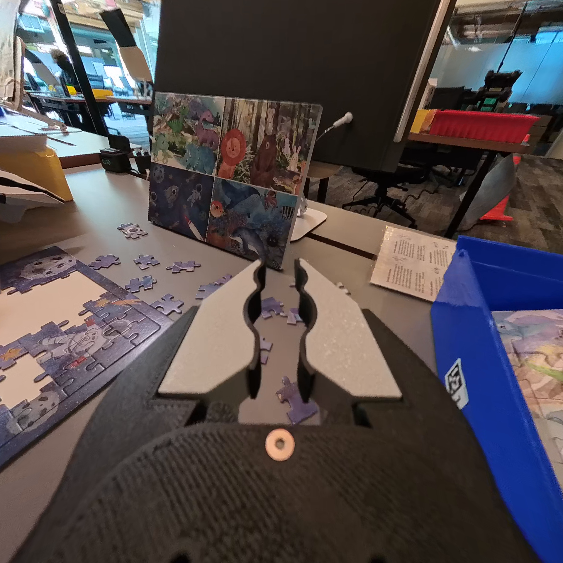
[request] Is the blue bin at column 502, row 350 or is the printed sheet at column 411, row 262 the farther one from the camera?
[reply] The printed sheet, by depth.
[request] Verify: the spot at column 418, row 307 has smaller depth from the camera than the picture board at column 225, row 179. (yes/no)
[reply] Yes.
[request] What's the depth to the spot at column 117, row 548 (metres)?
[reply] About 0.038 metres from the camera.
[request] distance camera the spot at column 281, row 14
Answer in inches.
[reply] It's 12.4 inches away.
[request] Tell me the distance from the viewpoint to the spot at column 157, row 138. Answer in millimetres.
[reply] Looks like 416 millimetres.
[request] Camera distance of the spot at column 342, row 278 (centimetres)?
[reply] 35.9 centimetres, roughly.
